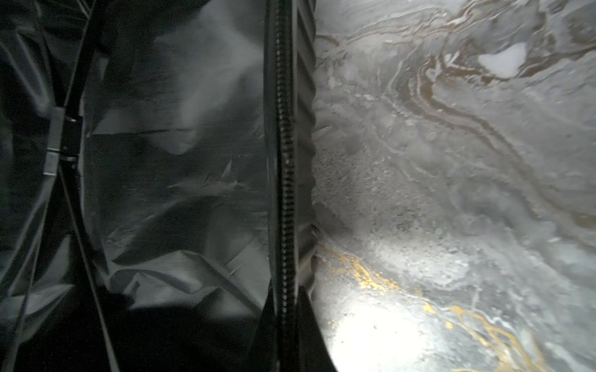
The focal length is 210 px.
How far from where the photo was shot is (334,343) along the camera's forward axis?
6.17 inches

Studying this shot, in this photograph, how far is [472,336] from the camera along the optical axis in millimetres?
126

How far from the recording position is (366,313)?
149 mm

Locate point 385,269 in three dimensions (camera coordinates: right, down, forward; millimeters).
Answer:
(65, 56, 146)

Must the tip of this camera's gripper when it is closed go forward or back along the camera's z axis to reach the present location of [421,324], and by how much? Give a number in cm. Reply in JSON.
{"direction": "forward", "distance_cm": 4.1}

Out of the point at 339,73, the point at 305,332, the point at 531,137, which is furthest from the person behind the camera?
the point at 339,73

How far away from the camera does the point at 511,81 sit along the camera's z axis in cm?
12.4

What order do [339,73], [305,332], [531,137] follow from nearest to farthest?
1. [305,332]
2. [531,137]
3. [339,73]

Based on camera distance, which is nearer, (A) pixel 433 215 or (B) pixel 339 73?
(A) pixel 433 215

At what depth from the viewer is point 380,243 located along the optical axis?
0.148m

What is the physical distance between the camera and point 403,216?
14.3 cm

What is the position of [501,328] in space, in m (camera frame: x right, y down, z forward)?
(0.122, 0.078, 0.121)

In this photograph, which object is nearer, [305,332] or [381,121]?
[305,332]

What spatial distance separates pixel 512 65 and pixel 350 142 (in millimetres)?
100

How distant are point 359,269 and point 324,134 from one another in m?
0.099

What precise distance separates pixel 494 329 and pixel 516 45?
0.157m

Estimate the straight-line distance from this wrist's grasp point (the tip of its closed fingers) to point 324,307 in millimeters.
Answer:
80

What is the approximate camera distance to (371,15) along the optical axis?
0.512 feet

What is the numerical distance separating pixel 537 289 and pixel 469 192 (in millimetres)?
58

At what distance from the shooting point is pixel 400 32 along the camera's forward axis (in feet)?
0.486

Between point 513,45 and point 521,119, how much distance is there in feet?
0.137

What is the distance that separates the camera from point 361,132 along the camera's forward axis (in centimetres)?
15.5

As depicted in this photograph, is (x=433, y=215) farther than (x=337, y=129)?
No

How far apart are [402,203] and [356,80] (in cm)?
9.1

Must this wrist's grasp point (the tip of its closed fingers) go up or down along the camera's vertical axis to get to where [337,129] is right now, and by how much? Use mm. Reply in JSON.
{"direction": "up", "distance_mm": 90}

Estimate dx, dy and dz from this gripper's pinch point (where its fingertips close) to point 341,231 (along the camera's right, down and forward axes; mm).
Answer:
(37, -17, 63)

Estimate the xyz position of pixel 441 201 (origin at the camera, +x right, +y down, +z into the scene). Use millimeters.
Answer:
(97, 11, 135)
